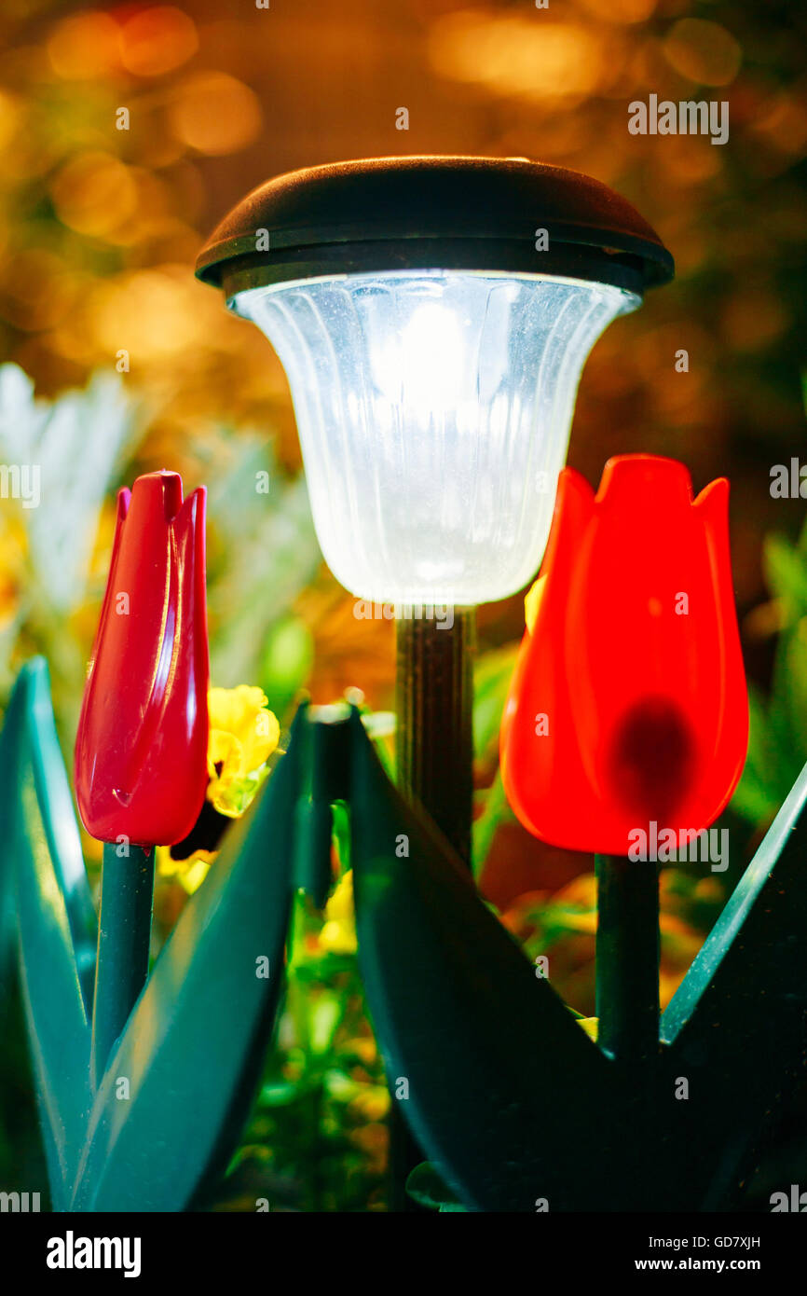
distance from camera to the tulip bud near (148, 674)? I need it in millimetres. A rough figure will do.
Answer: 363mm
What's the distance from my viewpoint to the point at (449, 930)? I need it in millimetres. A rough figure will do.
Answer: 344mm
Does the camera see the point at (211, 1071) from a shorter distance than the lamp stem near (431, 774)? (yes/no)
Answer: yes
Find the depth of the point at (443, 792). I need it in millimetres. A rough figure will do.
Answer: 395mm
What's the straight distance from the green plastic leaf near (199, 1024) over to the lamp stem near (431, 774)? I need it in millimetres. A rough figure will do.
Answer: 89mm
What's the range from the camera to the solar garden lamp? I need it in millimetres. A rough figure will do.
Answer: 378mm
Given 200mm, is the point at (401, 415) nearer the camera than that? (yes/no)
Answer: no
